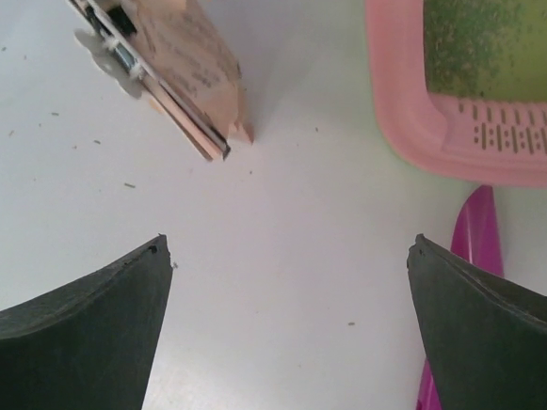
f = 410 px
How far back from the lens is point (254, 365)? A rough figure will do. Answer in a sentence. The depth is 40 centimetres.
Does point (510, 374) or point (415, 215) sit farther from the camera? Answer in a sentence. My answer is point (415, 215).
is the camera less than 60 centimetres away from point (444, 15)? yes
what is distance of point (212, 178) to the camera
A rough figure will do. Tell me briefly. 44 centimetres from the camera.
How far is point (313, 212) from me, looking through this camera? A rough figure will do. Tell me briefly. Maybe 42 centimetres.
